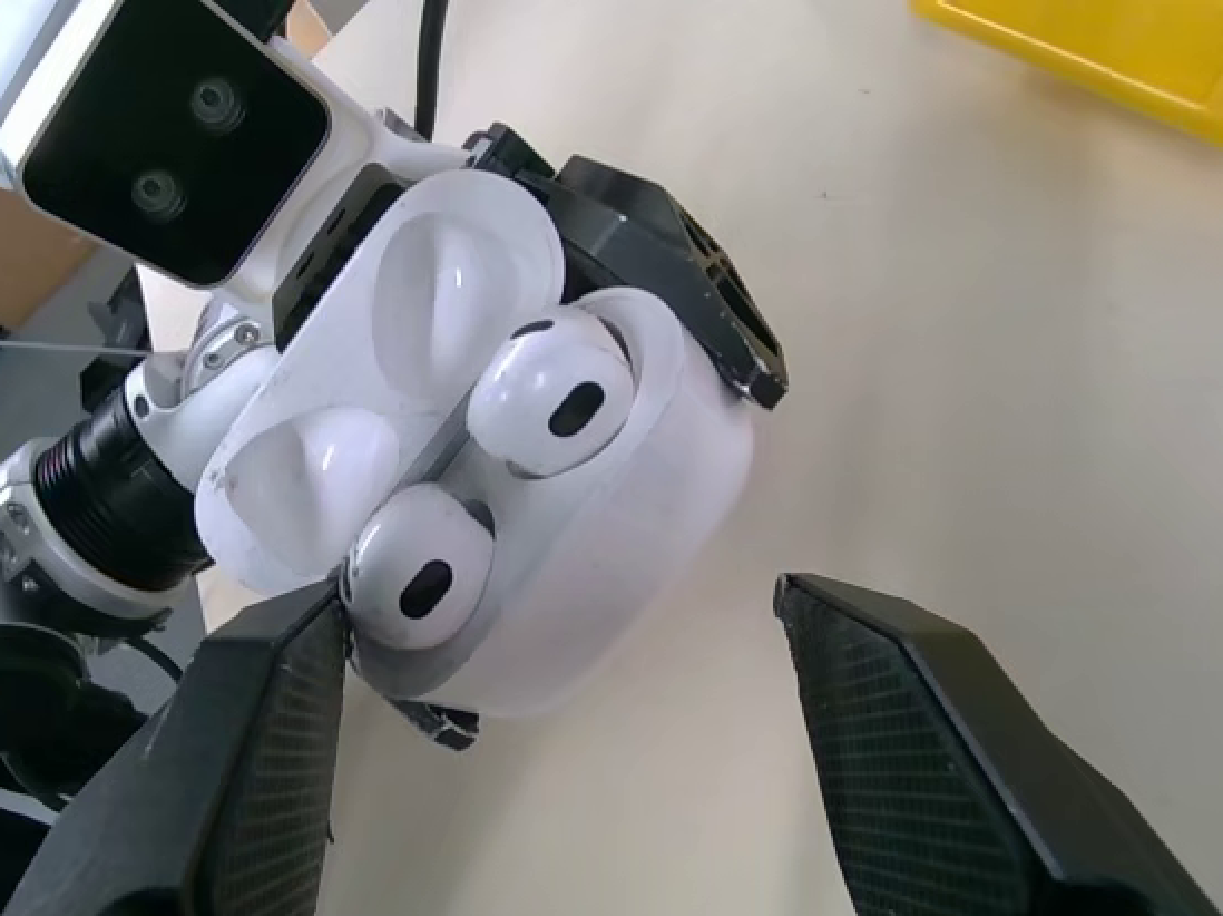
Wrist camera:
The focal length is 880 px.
**Question:** How much jaw opening does the earbud @ (553, 395) require in m? Just the number.
**Answer:** 0.016

**Question:** camera to the earbud @ (553, 395) distance pls
Report lengths in m. Just the number.
**Answer:** 0.096

